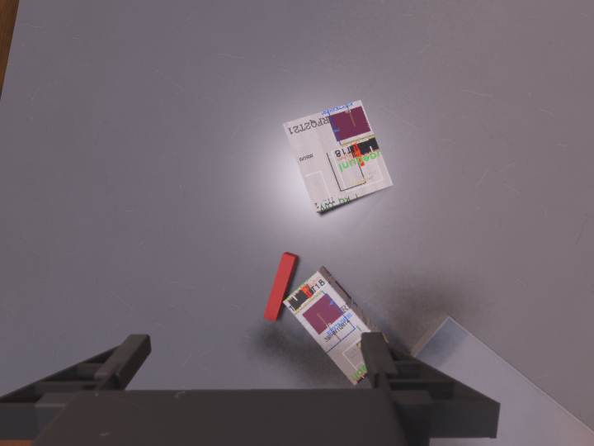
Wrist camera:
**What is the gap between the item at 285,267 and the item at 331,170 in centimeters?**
4.4

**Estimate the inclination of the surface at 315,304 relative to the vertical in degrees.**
90

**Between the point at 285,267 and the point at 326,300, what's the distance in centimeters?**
5.1

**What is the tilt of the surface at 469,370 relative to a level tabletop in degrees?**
0

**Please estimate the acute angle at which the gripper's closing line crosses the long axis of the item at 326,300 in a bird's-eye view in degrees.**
49

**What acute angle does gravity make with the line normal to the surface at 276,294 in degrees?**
0

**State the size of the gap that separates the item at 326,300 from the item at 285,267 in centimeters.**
0.5

